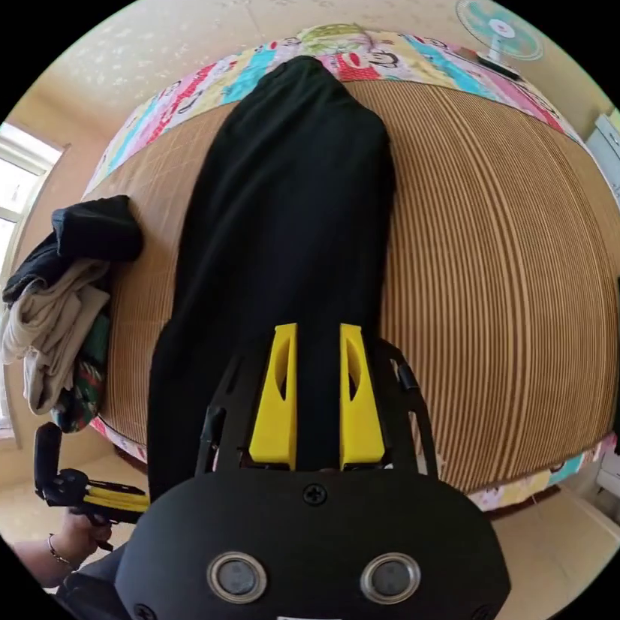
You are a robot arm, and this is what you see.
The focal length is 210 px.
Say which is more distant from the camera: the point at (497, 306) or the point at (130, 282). point at (130, 282)
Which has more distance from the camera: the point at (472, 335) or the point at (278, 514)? point at (472, 335)
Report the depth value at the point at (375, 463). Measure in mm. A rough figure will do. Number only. 55
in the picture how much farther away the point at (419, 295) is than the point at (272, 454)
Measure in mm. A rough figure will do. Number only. 130
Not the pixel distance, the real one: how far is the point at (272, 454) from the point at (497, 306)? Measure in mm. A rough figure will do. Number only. 241
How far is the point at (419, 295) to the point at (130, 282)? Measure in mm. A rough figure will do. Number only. 395
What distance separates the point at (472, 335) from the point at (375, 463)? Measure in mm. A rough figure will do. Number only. 180
